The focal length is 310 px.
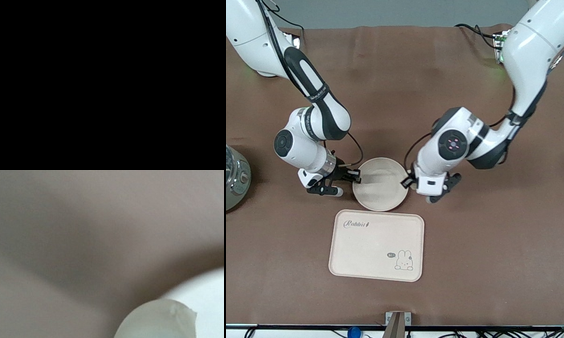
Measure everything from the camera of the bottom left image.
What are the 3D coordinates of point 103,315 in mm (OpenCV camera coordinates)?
(-6, 44, 230)

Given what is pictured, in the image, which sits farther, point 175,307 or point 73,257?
point 73,257

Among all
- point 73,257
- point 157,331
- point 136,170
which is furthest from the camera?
point 73,257

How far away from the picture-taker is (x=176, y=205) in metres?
0.20

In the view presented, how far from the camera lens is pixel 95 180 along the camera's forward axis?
0.649ft

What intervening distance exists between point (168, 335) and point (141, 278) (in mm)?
96

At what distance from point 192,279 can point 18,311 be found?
0.12m

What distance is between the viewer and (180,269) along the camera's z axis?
0.21 meters

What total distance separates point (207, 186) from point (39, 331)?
0.16 metres

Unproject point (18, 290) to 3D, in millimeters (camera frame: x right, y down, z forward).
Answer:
(-62, 25, 226)

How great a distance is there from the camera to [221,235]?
205 mm

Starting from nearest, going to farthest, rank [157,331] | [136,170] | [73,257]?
[157,331]
[136,170]
[73,257]

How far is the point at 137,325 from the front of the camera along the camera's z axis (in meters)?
0.13

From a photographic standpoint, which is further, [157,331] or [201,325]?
[201,325]

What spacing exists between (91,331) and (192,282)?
0.274 ft

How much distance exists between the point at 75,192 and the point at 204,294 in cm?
11.3

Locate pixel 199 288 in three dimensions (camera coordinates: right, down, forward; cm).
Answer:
(6.3, 2.5, 21.8)

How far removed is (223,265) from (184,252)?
0.03m

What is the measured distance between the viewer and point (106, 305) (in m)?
0.23

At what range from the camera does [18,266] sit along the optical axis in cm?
22.0

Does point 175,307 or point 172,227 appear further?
point 172,227

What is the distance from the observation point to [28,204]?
20.5 centimetres

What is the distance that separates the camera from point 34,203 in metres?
0.20
